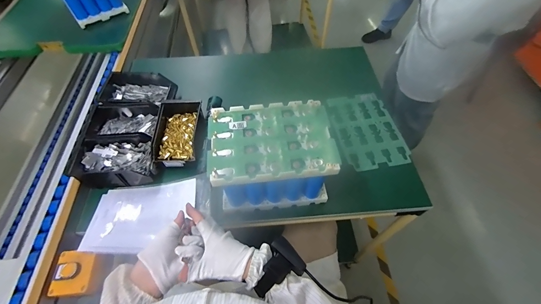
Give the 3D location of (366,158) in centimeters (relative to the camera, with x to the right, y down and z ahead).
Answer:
(24.5, 1.8, 66.1)

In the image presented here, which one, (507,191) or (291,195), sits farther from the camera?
(507,191)

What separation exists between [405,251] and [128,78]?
1.664m

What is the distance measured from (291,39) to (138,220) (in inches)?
71.39

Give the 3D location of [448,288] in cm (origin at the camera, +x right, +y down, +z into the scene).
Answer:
(82.4, 63.5, 120.4)

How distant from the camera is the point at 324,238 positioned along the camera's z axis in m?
0.635

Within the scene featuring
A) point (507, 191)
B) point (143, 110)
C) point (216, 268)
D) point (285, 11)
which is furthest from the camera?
point (285, 11)

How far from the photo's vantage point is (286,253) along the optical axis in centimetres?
45.1

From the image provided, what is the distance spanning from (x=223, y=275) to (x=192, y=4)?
2001 millimetres

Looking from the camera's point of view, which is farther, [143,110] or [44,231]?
[143,110]

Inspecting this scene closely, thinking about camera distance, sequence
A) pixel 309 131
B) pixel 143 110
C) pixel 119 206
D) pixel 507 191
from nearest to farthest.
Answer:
1. pixel 309 131
2. pixel 119 206
3. pixel 143 110
4. pixel 507 191

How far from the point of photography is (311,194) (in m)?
0.579

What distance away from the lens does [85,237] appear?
0.525 meters

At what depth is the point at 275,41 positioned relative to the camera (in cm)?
205.4

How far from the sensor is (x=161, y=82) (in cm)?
76.5

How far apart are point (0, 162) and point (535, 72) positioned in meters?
3.300

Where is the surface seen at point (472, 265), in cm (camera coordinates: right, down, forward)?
(91.7, 51.5, 118.1)

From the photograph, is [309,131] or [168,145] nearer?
[309,131]

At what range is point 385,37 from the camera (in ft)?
6.800

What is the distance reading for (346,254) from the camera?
3.698 ft

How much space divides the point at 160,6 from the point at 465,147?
86.59 inches

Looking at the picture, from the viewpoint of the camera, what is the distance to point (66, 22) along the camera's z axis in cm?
117.4

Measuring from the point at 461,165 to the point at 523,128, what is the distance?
423 mm
